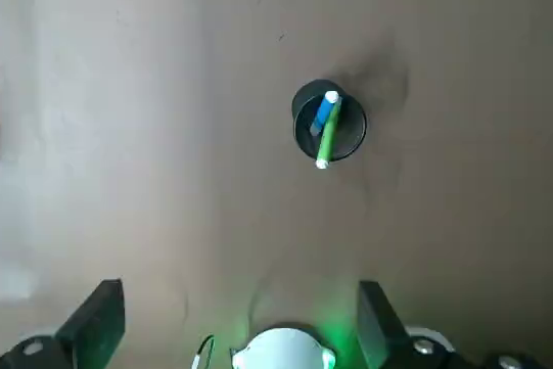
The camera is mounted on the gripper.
Prompt: How distant is the pen holder located at (349, 132) from the gripper fingertips? Give it in inches. Roughly is fine.
Response: About 15in straight-line.

